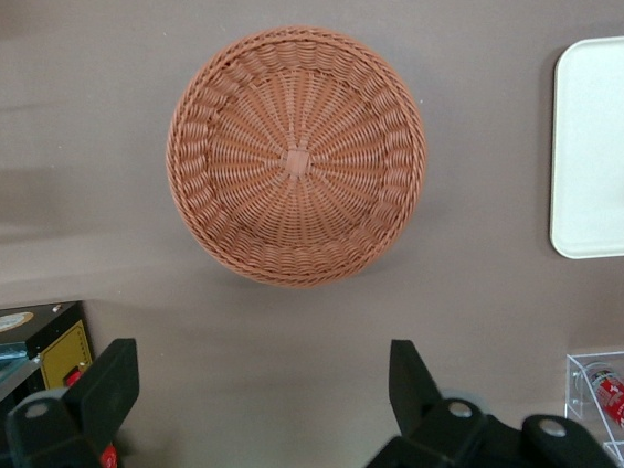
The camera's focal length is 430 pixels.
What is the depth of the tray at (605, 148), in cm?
52.7
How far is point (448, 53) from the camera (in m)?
0.507
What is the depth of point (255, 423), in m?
0.609
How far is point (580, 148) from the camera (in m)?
0.521
